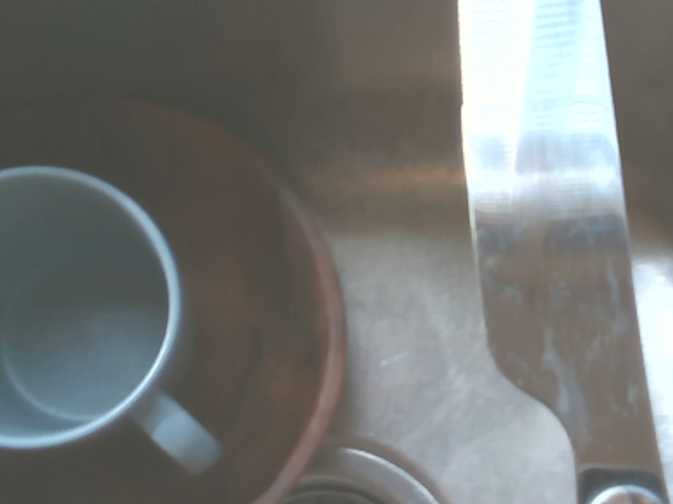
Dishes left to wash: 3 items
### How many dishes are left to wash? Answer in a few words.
3 items

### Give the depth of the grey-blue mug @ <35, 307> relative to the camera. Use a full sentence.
The depth of the grey-blue mug @ <35, 307> is 39.1 cm.

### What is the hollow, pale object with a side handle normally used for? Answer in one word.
Drinking

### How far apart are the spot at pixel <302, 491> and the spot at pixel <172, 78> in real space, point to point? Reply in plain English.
Straight-line distance, the spot at pixel <302, 491> to the spot at pixel <172, 78>: 16.8 cm.

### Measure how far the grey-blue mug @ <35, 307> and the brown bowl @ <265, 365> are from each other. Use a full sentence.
Measured point to point, the grey-blue mug @ <35, 307> and the brown bowl @ <265, 365> are 8.7 cm apart.

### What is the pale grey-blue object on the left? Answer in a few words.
A mug

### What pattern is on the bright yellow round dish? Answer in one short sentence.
The round dish is brown, not bright yellow.

